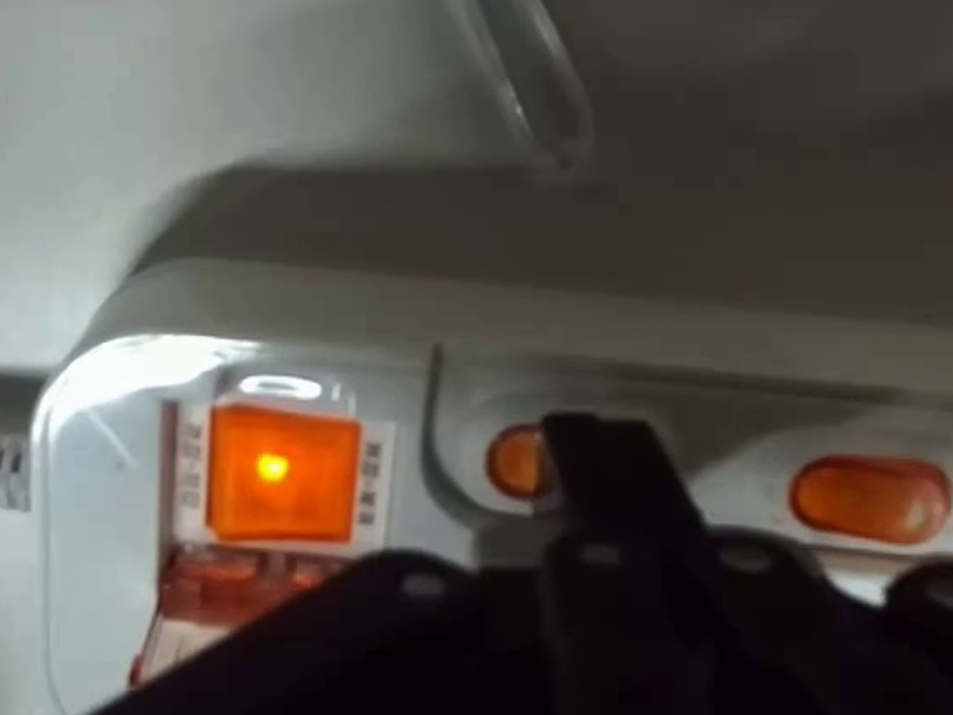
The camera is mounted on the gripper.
Seen from the wrist camera, is moving the square orange switch near (286, 454) toward the oval orange switch near (873, 498) a move to the right or to the left?
A) right
B) left
-> A
Based on the image, is the square orange switch near (286, 454) more than 0.04 m across?
A) Yes
B) No
-> B
